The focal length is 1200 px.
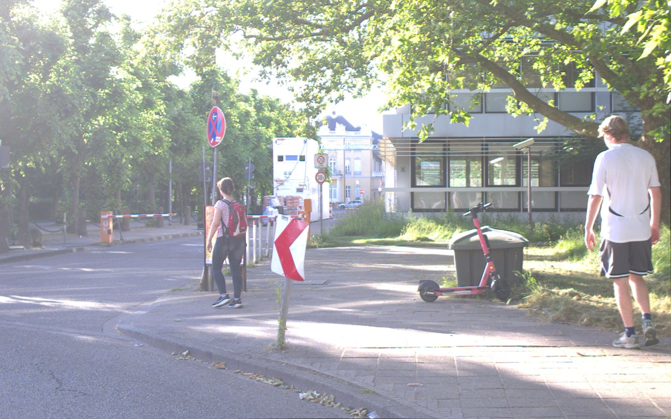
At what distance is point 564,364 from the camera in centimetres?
952

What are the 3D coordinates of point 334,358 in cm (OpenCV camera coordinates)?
(1, 125, 984)

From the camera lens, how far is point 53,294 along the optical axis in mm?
18379

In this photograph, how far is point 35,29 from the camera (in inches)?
1563

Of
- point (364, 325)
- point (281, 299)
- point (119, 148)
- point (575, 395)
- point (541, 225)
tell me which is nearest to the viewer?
point (575, 395)

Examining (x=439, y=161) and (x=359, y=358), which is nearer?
(x=359, y=358)

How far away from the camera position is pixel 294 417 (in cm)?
802

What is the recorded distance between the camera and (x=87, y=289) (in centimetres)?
1927

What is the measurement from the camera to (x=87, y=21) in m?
47.1

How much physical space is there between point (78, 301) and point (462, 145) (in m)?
30.2

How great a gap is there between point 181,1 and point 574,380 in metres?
21.3

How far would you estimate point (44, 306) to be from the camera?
16033 millimetres

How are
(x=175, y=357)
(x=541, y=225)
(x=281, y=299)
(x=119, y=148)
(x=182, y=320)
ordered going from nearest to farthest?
(x=175, y=357) → (x=182, y=320) → (x=281, y=299) → (x=541, y=225) → (x=119, y=148)

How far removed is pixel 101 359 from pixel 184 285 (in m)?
9.78

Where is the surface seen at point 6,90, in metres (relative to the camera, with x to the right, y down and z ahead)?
(-9.41, -3.27, 34.47)

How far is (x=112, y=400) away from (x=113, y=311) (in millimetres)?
6654

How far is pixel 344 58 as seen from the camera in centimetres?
3221

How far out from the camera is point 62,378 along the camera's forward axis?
976 centimetres

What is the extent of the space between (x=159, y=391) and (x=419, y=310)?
225 inches

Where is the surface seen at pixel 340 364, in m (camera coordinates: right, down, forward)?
(0.06, 1.26, 9.55)

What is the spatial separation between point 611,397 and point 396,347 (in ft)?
9.34

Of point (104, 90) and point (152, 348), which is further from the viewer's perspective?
point (104, 90)

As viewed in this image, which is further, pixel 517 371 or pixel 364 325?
pixel 364 325
